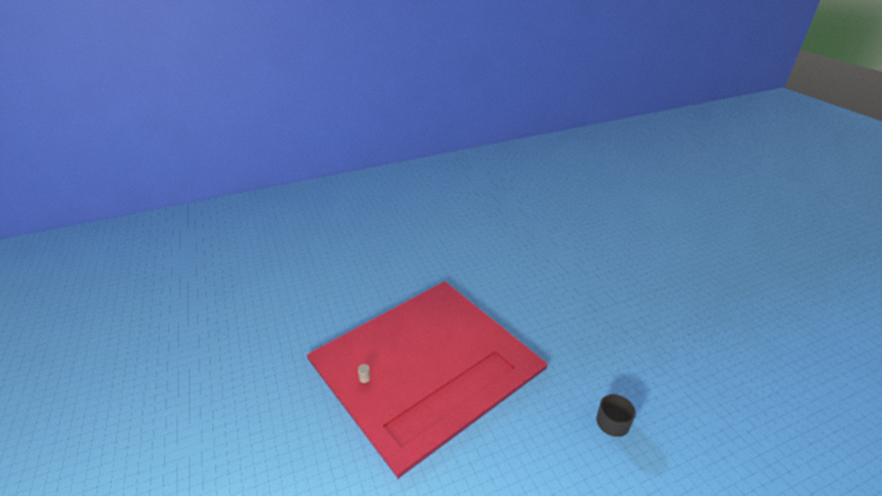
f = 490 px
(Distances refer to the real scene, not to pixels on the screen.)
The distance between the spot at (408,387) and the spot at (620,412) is 0.229 metres.
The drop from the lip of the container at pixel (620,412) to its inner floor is 0.020 metres.
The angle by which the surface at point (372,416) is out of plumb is 90°.
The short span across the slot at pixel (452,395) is 0.033 metres.
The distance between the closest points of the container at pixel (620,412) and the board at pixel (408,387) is 0.074 metres.
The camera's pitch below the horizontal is 37°.
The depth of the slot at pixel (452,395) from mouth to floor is 0.004 metres.
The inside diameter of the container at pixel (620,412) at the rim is 0.033 metres.
